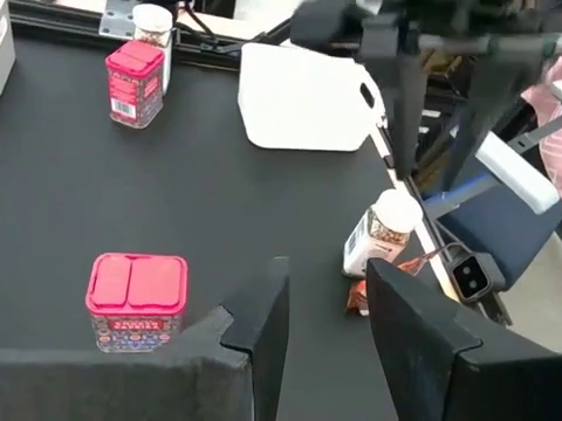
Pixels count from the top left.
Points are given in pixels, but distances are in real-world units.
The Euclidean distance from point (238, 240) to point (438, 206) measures 0.65m.
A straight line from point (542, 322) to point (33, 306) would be 1.88m long.
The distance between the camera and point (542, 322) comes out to 1.58m.
